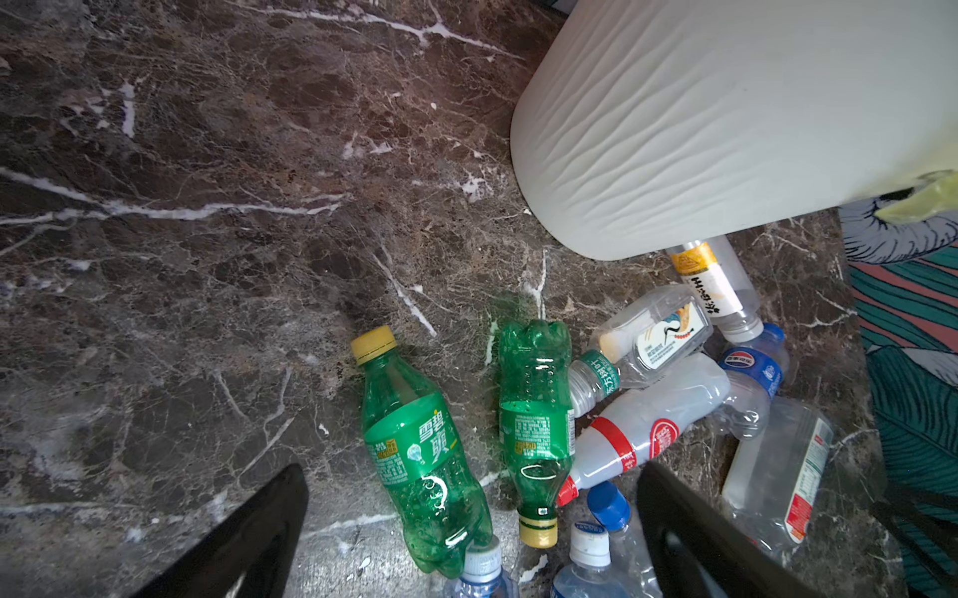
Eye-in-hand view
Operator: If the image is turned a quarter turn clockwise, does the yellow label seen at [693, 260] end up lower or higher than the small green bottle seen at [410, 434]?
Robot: Lower
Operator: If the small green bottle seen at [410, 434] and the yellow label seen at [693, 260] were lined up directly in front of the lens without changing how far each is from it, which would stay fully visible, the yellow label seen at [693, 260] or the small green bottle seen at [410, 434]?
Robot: The small green bottle
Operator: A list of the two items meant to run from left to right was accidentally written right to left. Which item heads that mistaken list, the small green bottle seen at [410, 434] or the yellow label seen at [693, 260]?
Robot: The yellow label
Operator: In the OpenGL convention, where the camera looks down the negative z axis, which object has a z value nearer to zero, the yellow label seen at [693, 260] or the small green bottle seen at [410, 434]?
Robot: The small green bottle
